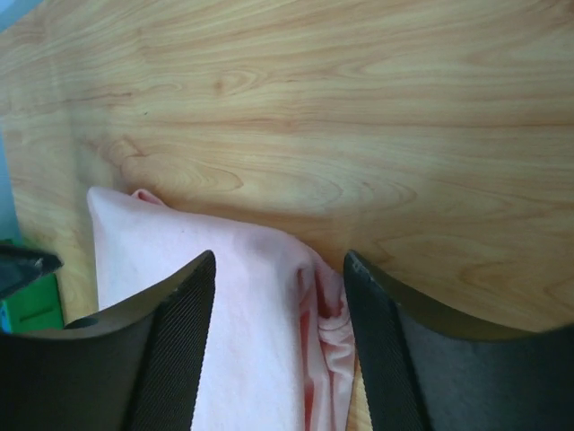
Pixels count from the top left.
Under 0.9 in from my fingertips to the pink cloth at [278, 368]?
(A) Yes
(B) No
B
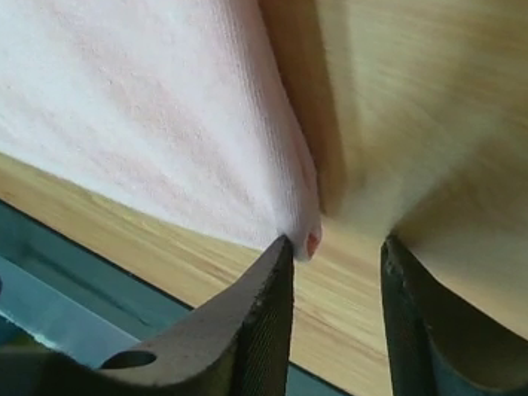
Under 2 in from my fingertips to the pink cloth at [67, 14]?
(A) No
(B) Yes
A
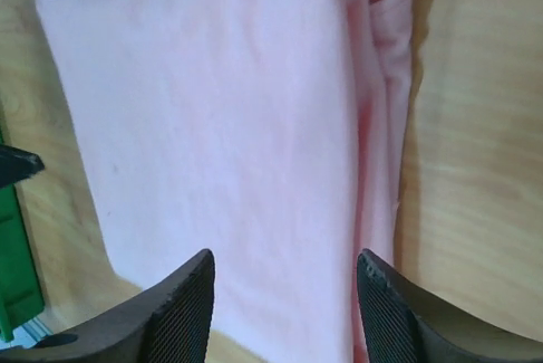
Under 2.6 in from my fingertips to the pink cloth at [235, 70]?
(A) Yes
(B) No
B
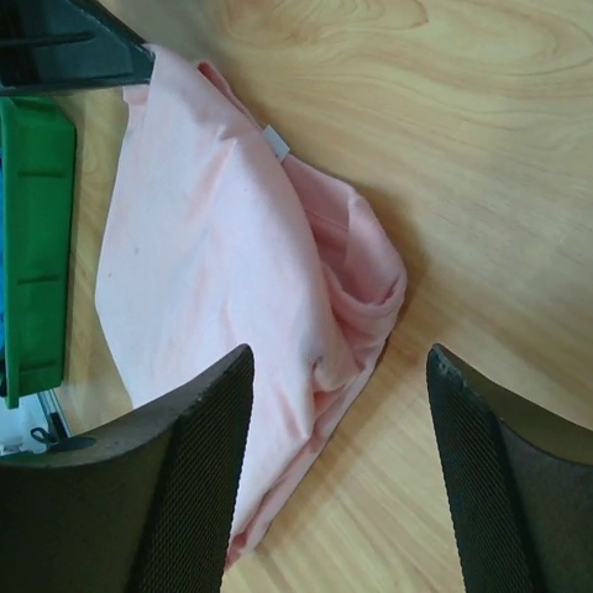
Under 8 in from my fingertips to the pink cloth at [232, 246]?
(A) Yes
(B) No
A
